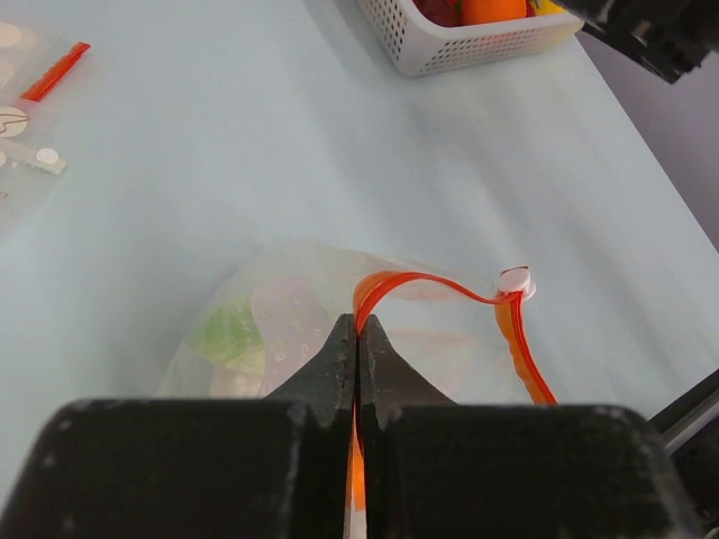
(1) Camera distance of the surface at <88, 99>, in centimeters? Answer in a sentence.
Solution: The camera is separated from the surface at <88, 99> by 41cm.
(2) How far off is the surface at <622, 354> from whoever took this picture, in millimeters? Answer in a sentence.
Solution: From the lens, the surface at <622, 354> is about 490mm away.
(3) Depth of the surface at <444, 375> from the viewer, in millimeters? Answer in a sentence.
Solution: The surface at <444, 375> is at a depth of 416mm.
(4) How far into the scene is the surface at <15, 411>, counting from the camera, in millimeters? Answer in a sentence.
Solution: In camera coordinates, the surface at <15, 411> has a depth of 311mm.
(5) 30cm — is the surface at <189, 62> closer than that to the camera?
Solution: no
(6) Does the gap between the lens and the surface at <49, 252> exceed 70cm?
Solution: no
